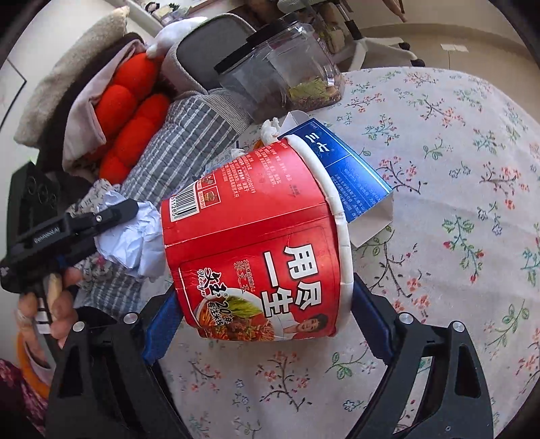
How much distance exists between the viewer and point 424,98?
0.578 feet

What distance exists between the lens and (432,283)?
0.107 m

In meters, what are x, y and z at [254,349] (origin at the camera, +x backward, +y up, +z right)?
(-0.163, -0.116, -0.014)

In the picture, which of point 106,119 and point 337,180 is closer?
point 337,180

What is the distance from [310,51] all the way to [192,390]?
47.1cm

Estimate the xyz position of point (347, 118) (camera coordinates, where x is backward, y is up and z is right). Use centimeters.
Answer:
(-24.3, 13.8, 10.4)

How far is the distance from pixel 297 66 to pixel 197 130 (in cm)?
22.5

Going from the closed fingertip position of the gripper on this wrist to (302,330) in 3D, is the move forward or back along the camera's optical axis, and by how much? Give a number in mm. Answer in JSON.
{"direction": "back", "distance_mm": 33}

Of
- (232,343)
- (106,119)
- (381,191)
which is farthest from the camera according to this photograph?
(106,119)

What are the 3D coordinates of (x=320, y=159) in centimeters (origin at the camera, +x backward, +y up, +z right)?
(-14.0, 4.4, 3.6)

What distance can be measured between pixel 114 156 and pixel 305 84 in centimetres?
47.0

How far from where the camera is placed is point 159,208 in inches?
14.49

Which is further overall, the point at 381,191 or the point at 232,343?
the point at 232,343

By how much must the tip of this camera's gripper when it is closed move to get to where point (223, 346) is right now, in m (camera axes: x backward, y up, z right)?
(-0.053, -0.093, -0.049)

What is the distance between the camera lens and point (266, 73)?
0.284 meters

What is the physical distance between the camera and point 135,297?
14.54 inches

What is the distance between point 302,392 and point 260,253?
124 mm

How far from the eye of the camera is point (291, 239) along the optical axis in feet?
0.291

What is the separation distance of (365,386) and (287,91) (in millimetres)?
394

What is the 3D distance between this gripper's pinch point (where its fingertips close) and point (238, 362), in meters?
0.109

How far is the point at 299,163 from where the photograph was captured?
0.099 meters

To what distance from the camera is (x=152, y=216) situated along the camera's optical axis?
0.168 m

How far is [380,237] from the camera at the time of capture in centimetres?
15.0

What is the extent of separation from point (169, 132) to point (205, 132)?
7.5 centimetres

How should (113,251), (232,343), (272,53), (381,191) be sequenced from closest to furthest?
(381,191) < (113,251) < (232,343) < (272,53)

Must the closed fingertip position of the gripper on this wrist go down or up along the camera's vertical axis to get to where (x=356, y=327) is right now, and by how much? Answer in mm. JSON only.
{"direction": "down", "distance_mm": 40}

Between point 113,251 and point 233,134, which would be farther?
point 233,134
